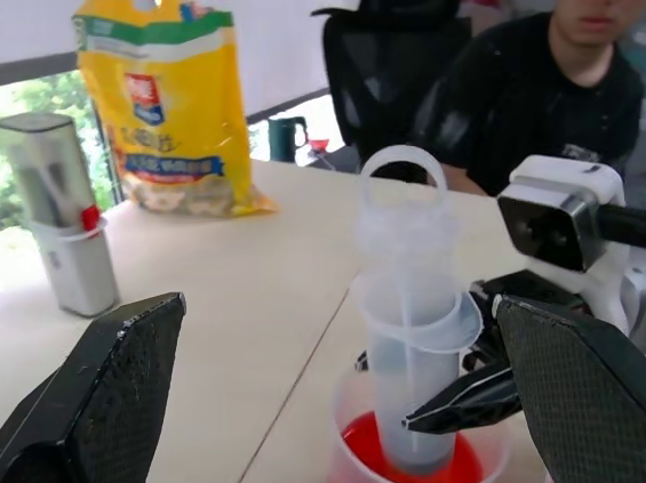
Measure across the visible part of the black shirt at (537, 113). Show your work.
True size ~ 41.0 cm
Edges: (449, 68), (626, 159)
Size in pixels = sqrt((626 - 449)**2 + (159 - 68)**2) = 199 px
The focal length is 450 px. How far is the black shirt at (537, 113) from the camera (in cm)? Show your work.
Depth = focal length * true size / size in pixels = 450 * 41.0 / 199 = 92.7 cm
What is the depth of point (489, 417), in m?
0.18
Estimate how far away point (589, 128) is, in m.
0.87
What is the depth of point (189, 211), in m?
0.60
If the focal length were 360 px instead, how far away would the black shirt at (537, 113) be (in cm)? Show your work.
Depth = focal length * true size / size in pixels = 360 * 41.0 / 199 = 74.2 cm
